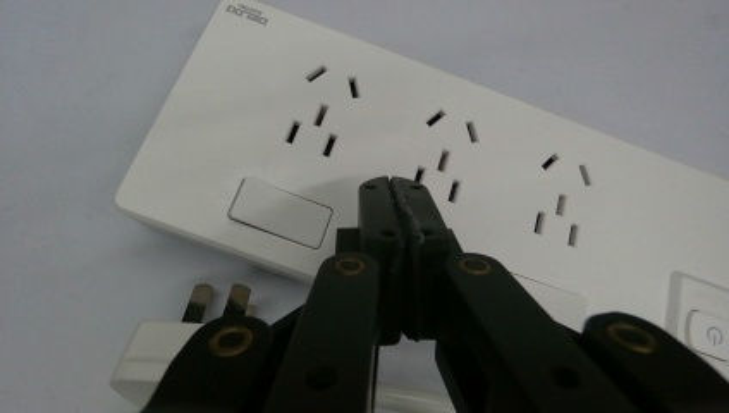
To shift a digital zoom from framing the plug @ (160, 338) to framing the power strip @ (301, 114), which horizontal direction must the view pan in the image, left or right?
right
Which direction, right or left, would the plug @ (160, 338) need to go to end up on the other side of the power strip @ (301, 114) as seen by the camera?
right
